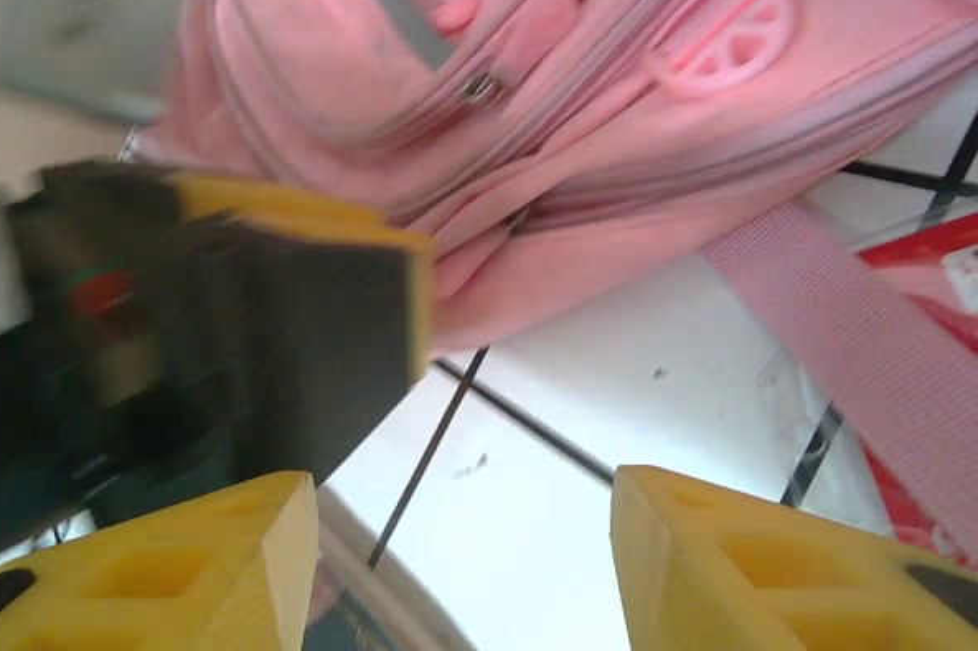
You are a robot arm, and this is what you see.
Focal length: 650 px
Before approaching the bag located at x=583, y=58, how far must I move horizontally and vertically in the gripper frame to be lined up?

Go 33 mm to the right and 44 mm up.

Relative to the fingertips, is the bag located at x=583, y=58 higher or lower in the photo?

In the photo, the bag located at x=583, y=58 appears higher than the fingertips.

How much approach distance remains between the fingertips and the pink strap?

That'd be 57 mm.

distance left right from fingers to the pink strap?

From here, 88 mm to the right.

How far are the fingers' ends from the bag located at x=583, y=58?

125 mm from the fingertips.

